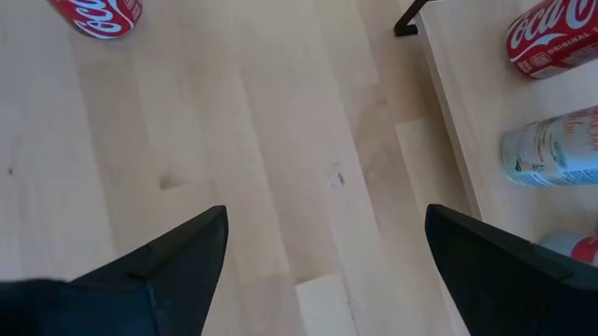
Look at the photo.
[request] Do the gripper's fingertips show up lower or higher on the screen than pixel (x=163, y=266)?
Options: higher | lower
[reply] higher
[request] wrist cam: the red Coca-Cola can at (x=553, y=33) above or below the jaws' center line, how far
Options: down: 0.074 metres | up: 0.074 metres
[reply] up: 0.074 metres
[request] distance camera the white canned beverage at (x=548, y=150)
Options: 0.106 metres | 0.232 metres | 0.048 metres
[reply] 0.232 metres
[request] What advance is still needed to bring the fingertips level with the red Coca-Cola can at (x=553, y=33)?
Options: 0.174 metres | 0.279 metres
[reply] 0.174 metres
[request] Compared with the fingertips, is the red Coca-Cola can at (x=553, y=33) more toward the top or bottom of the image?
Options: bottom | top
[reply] top
